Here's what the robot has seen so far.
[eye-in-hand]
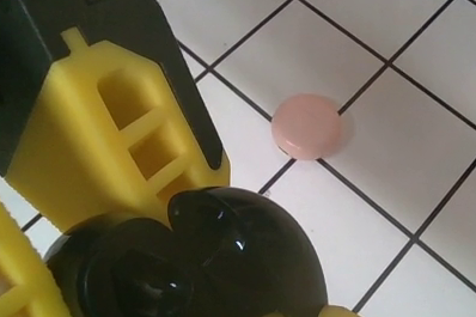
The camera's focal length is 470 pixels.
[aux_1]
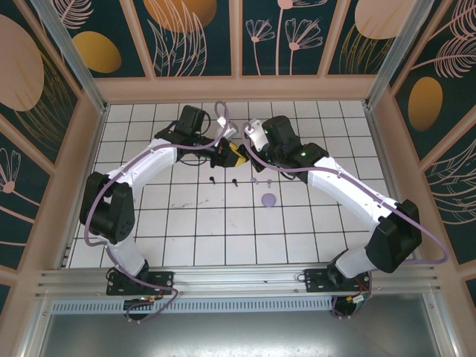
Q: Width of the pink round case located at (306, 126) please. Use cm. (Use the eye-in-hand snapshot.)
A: 4.9cm
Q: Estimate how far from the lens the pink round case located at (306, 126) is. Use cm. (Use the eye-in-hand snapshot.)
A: 33.2cm
